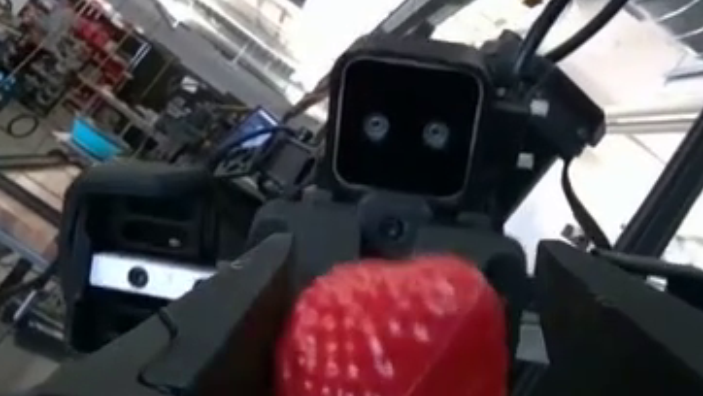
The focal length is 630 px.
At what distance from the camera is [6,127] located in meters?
5.15

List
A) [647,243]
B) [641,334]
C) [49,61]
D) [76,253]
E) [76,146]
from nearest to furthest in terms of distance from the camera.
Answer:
[641,334], [76,253], [647,243], [76,146], [49,61]

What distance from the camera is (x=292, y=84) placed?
503.5 cm

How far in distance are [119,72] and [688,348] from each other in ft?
18.05

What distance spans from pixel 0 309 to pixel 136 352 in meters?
2.78

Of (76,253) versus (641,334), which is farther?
(76,253)

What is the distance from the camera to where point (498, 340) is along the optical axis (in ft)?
0.27

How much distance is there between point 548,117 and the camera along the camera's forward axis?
0.833ft

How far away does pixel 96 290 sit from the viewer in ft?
0.63

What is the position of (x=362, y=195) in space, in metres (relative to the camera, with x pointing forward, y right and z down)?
(0.201, 0.003, -0.001)

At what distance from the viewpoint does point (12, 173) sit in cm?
174.5

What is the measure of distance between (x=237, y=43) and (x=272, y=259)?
202.60 inches

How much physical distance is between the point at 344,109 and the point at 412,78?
23 millimetres

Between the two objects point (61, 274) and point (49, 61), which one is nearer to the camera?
point (61, 274)

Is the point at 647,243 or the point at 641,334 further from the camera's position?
the point at 647,243

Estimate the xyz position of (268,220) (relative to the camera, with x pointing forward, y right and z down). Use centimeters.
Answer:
(17.0, -2.2, 0.6)

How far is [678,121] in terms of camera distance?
330.3 centimetres

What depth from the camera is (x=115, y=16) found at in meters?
5.08

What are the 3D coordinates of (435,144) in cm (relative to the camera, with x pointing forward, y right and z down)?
(19.9, 2.7, -1.7)

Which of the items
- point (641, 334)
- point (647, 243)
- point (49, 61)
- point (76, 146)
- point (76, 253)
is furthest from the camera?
point (49, 61)

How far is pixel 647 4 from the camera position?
7.502 ft

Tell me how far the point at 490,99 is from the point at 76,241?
13.3cm

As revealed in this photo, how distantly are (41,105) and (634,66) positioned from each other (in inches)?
174.05
